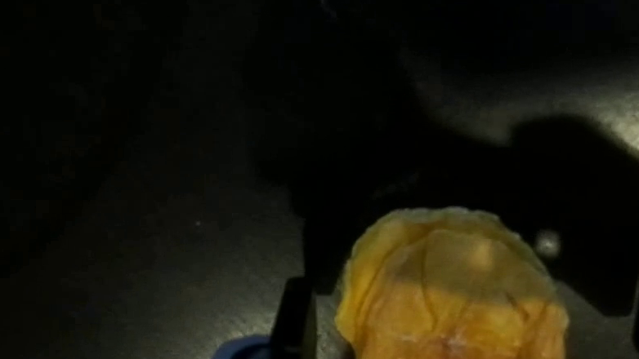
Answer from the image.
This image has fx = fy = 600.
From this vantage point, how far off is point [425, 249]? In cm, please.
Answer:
14.0 cm
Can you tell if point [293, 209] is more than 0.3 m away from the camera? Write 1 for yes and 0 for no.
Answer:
0
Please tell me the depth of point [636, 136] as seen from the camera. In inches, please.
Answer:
5.6 in
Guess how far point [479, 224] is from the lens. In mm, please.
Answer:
143 mm
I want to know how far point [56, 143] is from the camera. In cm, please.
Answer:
15.8 cm
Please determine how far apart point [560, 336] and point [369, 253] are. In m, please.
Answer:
0.051 m
